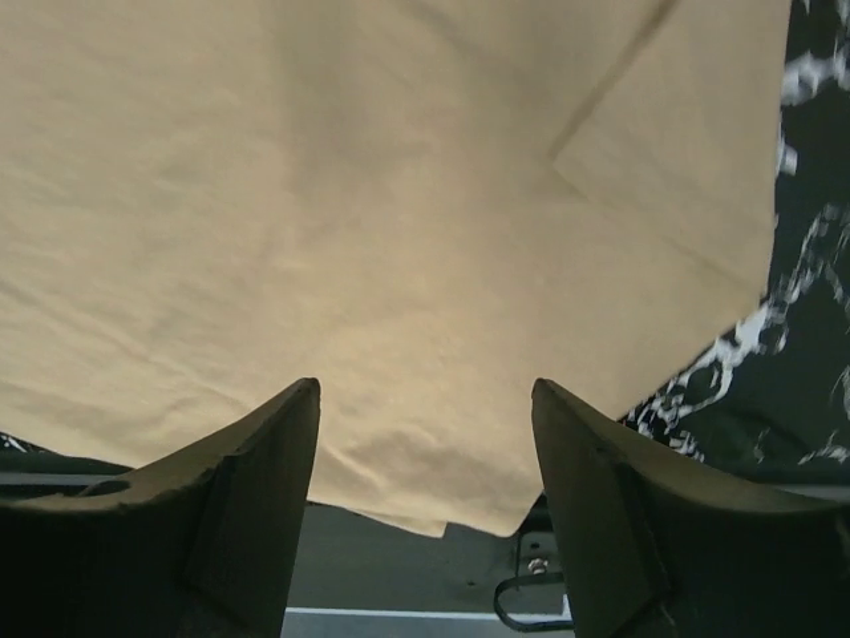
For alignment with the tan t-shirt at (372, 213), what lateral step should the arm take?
left: 2.5 centimeters
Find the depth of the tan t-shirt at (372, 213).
about 24.1 centimeters
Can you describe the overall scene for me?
Two dark gripper fingers reach in from the bottom of the view over a large piece of tan fabric. The fabric is slightly wrinkled and lies on a black surface with white marble-like veins. Below its lower edge there is a dark grey strip with a small metal fitting and a black loop.
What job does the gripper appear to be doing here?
Handling or folding cloth
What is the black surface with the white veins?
It looks like a marble-patterned tabletop or covering.
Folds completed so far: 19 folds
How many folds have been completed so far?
19 folds
